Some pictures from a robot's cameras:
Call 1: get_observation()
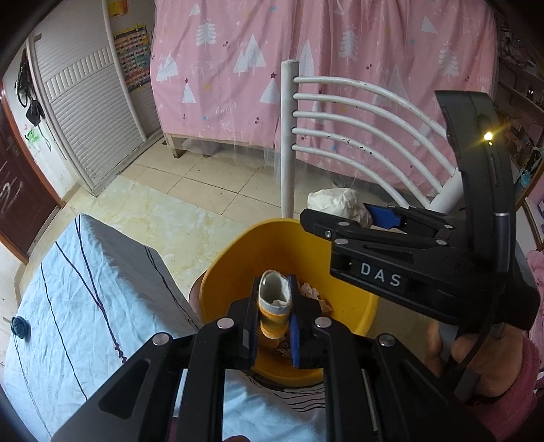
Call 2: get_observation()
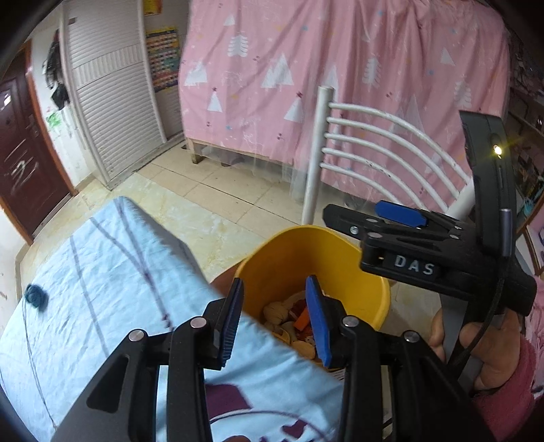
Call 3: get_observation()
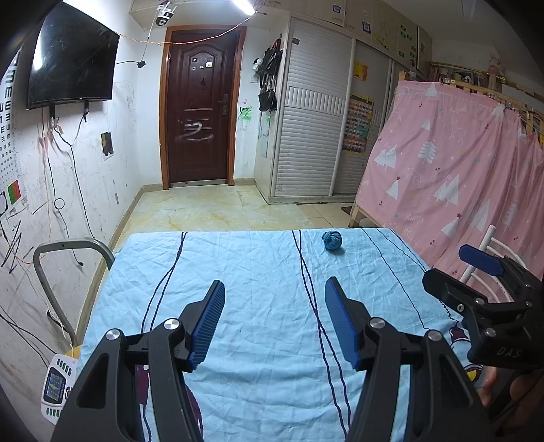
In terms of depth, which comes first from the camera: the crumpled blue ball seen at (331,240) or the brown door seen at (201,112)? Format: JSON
{"result": "crumpled blue ball"}
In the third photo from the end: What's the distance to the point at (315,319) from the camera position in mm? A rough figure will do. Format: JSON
{"result_mm": 79}
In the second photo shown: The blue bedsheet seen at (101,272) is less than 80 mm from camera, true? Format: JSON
{"result": false}
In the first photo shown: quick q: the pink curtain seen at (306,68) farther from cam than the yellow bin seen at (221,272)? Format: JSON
{"result": true}
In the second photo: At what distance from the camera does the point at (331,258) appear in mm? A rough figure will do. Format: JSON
{"result_mm": 389}
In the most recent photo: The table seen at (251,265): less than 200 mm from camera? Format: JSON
{"result": false}
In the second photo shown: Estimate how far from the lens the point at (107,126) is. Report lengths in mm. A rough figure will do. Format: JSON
{"result_mm": 1167}
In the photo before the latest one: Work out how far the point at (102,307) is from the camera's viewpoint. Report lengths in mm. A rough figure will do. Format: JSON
{"result_mm": 152}
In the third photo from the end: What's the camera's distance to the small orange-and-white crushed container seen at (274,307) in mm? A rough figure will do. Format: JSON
{"result_mm": 86}
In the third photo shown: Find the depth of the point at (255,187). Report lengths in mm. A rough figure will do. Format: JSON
{"result_mm": 2546}
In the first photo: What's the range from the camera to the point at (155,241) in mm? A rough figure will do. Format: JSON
{"result_mm": 1082}
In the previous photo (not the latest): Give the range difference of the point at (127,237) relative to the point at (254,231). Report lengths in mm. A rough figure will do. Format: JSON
{"result_mm": -981}
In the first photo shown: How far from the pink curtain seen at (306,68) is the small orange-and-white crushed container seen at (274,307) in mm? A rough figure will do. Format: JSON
{"result_mm": 1050}
